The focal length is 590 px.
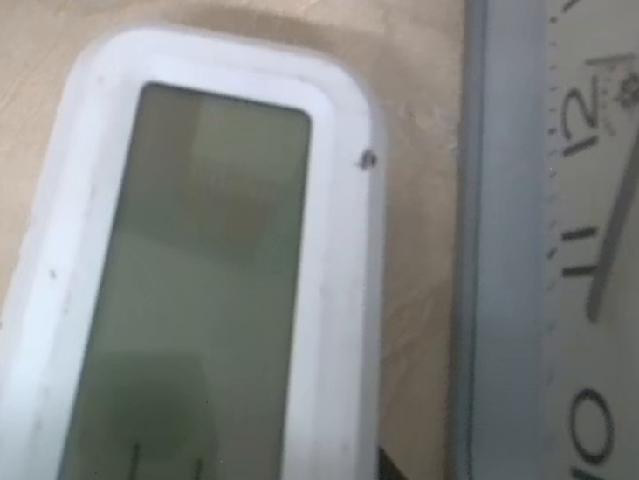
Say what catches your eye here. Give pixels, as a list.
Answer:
- white digital alarm clock (196, 344)

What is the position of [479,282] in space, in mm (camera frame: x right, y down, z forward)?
(29, 6, 128)

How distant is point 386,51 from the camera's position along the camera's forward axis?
136mm

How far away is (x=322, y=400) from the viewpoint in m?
0.085

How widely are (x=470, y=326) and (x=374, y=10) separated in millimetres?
65

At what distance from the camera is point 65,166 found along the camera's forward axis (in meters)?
0.083

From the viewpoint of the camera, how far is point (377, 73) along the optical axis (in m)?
0.135

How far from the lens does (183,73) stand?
9.1 cm

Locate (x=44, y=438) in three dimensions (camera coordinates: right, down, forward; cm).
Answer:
(-3.5, 2.4, 7.4)

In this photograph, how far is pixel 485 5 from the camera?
136 mm

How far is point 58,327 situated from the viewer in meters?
0.077

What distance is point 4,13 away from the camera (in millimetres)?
117
